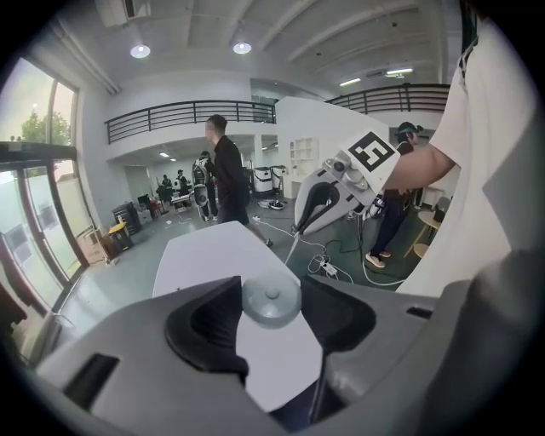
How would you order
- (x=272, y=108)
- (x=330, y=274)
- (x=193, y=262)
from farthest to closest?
(x=272, y=108) > (x=330, y=274) > (x=193, y=262)

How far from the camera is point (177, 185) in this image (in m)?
4.575

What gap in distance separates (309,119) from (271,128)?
1.994 metres

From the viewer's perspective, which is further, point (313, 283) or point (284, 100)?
point (284, 100)

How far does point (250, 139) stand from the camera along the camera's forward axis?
5.014m

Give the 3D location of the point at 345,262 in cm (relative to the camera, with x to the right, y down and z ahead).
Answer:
(101.1, 64.3, 154.4)

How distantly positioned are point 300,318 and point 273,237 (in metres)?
1.914

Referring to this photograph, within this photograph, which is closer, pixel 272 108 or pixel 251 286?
pixel 251 286

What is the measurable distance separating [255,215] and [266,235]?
1041mm

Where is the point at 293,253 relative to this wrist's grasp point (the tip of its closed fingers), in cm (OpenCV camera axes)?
(32.6, 51.3, 174.6)

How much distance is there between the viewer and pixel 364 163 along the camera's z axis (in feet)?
0.520

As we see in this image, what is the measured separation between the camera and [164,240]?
96.50 inches

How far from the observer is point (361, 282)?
1.216 meters

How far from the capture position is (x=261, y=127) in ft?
15.312

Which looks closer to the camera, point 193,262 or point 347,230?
point 193,262

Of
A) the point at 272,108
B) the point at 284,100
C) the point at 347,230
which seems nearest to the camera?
the point at 347,230

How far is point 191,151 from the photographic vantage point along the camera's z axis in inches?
181.38

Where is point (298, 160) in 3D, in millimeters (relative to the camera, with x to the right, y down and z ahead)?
(942, -1898, 4148)

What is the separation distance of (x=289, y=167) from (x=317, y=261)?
152.19 inches

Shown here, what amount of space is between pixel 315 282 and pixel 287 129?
17.997 ft

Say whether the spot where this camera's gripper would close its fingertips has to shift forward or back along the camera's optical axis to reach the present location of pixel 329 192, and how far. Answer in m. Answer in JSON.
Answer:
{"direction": "forward", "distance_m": 0.101}

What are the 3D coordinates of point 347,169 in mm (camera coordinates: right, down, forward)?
(121, -73, 181)

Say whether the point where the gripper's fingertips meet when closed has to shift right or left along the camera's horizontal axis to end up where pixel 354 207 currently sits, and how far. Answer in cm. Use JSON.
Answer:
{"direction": "right", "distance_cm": 12.4}

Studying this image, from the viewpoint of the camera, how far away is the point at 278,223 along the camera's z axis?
9.095ft

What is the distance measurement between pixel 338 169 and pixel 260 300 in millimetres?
207

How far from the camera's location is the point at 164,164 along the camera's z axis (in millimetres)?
4442

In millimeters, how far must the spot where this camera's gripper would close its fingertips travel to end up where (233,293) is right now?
47
